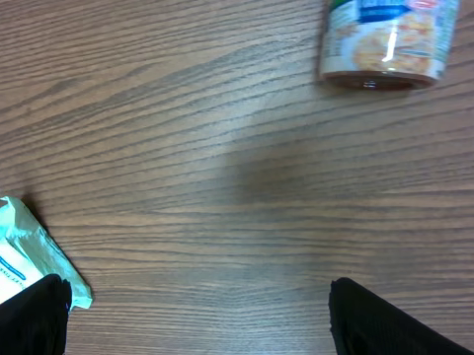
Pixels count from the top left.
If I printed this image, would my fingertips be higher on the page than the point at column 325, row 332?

Yes.

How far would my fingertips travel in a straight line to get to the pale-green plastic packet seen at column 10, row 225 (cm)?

Approx. 23.8 cm.

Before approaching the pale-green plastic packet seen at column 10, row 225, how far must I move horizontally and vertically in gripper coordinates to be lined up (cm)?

Left: 16.5 cm, then down: 7.7 cm.

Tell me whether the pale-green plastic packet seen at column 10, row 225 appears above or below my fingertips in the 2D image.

Above.

